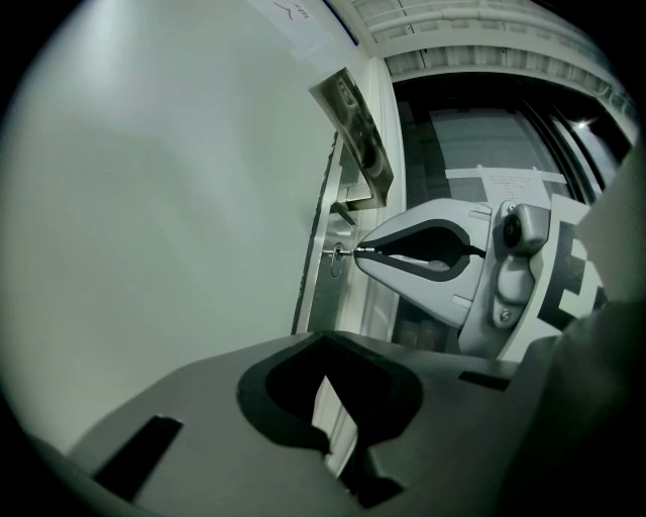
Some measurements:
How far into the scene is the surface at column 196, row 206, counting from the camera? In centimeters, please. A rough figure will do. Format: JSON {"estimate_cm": 7}
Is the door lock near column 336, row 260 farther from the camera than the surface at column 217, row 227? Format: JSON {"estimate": true}
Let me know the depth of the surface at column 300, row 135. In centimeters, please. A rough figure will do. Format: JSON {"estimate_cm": 12}
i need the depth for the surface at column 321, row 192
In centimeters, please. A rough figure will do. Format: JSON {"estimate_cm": 16}
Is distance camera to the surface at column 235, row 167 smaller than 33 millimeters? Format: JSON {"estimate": false}
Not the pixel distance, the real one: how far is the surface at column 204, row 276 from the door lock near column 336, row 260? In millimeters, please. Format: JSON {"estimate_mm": 123}
